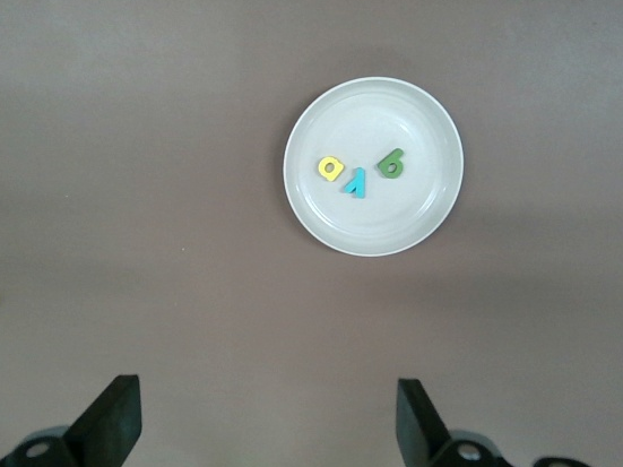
Q: depth from camera for the spot at 569,208
A rough figure will do.
A: About 515 mm.
Q: Is the spot at 48,16 more in the foreground than the spot at 269,446?
A: Yes.
Q: What's the distance from my viewpoint to the spot at 466,375? A rough figure will do.
A: About 573 mm.
Q: Depth to the spot at 613,347, please. A rough figure will do.
A: About 559 mm.
Q: How far away does the spot at 224,433 sit from the point where this was shot? A rough figure will do.
A: About 601 mm.
Q: Report the depth value at the spot at 407,172. A rough figure will do.
A: About 502 mm.
Q: If you stretched a string from the spot at 569,208 straight to the spot at 407,172, how long would it be? A rough figure will do.
A: About 197 mm.
Q: how far away is the spot at 269,446 from the spot at 613,347
A rough figure will do.
A: About 468 mm.
